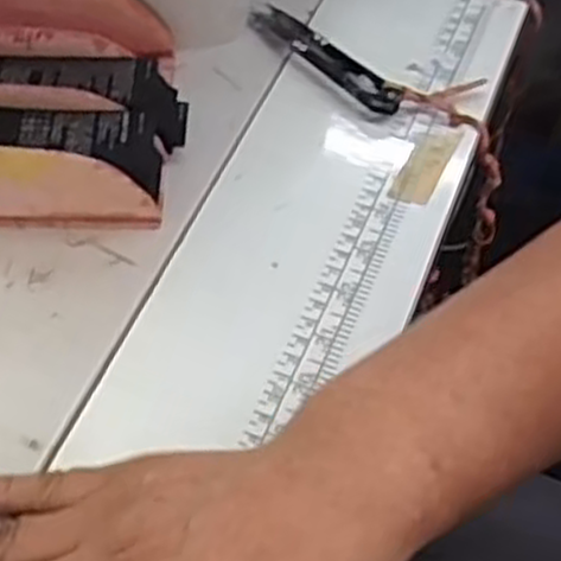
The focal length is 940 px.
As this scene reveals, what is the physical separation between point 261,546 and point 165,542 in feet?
0.11

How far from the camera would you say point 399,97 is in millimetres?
470

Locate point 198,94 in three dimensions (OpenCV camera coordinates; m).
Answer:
(-0.042, -0.095, 0.477)

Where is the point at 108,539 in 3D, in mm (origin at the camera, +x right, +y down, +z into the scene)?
(-56, 85, 304)

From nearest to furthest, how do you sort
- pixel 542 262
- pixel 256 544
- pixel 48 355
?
pixel 256 544 → pixel 542 262 → pixel 48 355

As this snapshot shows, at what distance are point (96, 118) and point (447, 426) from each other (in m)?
0.21

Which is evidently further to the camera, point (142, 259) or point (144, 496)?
point (142, 259)

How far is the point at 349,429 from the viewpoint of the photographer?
304mm

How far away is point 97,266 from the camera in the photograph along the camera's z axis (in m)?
0.41

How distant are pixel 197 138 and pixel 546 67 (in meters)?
0.74

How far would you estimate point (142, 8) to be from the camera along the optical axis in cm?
47.4

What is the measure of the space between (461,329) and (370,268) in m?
0.09

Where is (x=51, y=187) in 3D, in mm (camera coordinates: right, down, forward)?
(-99, -40, 403)

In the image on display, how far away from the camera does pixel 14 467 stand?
351 mm

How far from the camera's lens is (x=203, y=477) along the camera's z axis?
1.032 ft

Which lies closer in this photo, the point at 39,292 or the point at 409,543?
the point at 409,543

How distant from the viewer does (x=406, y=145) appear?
0.46 meters

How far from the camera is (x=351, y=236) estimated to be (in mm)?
424

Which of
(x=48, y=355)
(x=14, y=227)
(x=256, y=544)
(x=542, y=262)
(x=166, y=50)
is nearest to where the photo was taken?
(x=256, y=544)

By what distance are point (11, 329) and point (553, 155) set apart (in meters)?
0.79

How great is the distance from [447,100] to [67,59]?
0.19m

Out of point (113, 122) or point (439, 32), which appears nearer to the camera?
point (113, 122)

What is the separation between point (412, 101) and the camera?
1.547 feet
